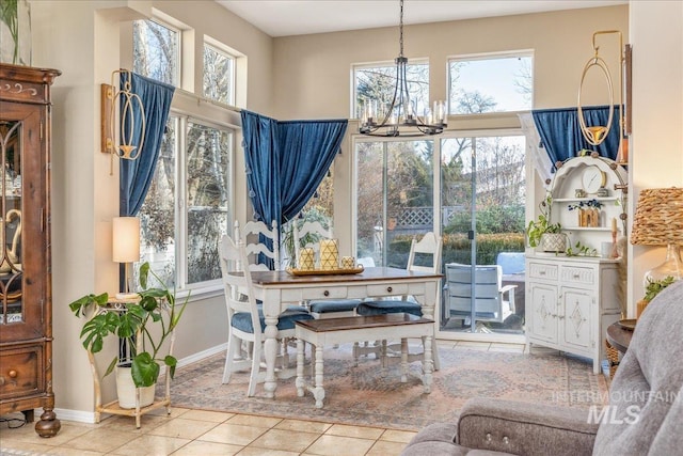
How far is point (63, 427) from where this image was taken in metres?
3.60

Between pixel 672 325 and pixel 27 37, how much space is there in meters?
3.59

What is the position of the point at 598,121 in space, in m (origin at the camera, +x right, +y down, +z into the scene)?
(2.29, -0.95, 5.52)

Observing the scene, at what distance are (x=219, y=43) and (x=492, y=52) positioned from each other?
2.61 meters

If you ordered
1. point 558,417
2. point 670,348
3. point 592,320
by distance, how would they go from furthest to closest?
point 592,320 → point 558,417 → point 670,348

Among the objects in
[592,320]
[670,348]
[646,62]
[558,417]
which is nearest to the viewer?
[670,348]

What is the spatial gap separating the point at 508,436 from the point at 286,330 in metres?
2.68

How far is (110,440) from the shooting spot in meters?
3.40

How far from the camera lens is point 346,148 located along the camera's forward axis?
6.49 metres

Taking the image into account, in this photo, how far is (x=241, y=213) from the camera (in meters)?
6.09

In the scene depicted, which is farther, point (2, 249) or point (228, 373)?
point (228, 373)

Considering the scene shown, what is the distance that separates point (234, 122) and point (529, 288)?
316 cm

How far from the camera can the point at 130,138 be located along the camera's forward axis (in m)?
4.02

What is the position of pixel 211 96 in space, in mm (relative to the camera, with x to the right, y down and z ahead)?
(-1202, -1217, 5727)

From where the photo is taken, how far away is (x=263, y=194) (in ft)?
20.0

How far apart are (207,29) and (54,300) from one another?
281cm

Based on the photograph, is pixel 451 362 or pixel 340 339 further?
pixel 451 362

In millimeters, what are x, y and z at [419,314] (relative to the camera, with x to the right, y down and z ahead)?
(636, 701, 5008)

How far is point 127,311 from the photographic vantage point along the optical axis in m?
3.57

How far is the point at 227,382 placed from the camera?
454cm

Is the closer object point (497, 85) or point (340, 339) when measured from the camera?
point (340, 339)

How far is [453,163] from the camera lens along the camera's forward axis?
6246mm

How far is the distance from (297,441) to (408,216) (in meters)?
3.42
